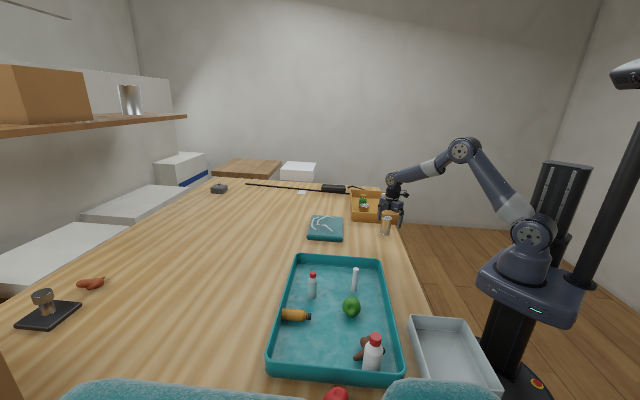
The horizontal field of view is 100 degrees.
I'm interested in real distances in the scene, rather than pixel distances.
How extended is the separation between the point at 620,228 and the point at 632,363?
3.724ft

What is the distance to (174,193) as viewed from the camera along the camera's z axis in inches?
91.39

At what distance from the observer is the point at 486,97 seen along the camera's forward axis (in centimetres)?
290.1

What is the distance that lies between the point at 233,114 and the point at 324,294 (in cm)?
272.9

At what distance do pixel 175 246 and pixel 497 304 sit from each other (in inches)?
60.59

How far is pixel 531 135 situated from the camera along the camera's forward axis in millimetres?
2995

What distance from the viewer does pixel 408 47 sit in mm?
2799

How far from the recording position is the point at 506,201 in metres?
0.931

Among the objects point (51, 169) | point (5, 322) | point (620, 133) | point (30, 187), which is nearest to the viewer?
point (5, 322)

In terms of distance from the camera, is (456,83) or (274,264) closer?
(274,264)

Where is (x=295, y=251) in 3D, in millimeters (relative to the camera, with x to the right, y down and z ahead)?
(-121, 254, 1337)

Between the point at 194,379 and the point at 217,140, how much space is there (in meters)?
2.983

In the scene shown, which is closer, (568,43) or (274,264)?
(274,264)

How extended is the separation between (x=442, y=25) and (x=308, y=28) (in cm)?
134.9

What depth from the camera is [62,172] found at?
1.725 m

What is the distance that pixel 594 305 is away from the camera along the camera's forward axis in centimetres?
213.9

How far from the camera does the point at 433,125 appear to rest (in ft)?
9.972

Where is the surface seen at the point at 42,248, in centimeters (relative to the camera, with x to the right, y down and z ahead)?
(-136.8, 23.9, 133.5)

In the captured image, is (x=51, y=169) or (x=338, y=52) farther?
(x=338, y=52)

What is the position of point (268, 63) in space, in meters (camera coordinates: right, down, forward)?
(-0.561, -1.488, 2.954)

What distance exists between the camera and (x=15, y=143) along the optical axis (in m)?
1.464

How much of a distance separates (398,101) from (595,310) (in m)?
2.475

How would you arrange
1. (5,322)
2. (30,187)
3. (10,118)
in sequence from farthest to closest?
1. (30,187)
2. (10,118)
3. (5,322)
